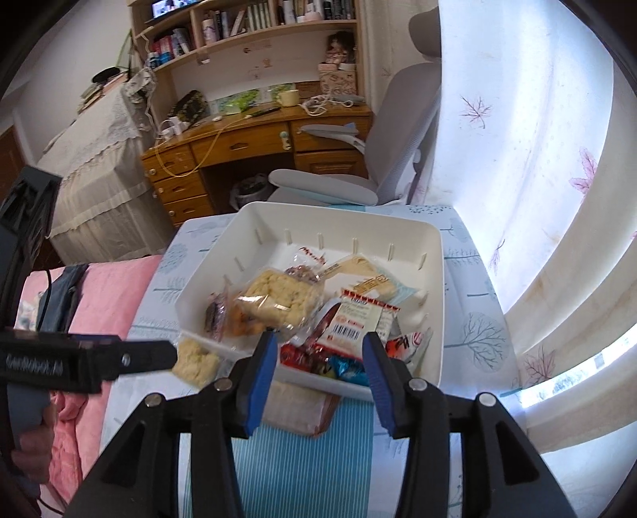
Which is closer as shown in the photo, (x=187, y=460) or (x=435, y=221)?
(x=187, y=460)

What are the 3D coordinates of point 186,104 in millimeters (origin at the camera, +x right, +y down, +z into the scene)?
(-798, -1016, 1037)

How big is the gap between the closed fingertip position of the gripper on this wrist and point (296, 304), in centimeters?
14.7

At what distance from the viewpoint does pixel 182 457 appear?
0.726 feet

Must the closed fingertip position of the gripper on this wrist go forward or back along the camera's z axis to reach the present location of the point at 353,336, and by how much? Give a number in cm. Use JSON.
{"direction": "forward", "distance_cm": 10.9}

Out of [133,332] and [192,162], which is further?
[192,162]

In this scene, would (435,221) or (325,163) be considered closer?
(435,221)

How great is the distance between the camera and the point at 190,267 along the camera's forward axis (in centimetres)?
44.3

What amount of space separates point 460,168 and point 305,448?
0.55 metres

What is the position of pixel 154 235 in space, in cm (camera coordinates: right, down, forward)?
(-103.0, -24.1, 125.9)

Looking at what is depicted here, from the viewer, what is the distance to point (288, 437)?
0.808 feet

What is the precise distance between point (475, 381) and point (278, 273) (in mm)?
305

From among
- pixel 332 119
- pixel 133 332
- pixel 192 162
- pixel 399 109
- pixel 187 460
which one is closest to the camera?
pixel 187 460

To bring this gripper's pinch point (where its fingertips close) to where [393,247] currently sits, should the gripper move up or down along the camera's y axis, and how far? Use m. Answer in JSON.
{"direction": "up", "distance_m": 0.080}

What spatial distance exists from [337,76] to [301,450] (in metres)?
1.51

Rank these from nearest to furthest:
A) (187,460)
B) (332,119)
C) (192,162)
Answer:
(187,460)
(332,119)
(192,162)

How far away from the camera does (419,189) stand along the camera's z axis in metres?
0.61

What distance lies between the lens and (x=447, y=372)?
27.5cm

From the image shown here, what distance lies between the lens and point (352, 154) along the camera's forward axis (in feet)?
3.30

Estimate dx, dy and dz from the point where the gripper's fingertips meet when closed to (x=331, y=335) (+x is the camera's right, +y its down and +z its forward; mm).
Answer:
(12, 26, 113)

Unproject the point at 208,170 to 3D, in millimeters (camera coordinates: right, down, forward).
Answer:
(-596, -556, 1134)

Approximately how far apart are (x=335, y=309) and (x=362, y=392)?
0.345 ft

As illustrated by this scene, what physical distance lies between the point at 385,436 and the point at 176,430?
0.26 meters

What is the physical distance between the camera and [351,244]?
0.41 meters

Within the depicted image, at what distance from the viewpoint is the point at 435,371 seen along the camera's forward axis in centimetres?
20.6

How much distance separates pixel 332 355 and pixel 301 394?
0.251 ft

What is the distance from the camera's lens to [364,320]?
0.25 metres
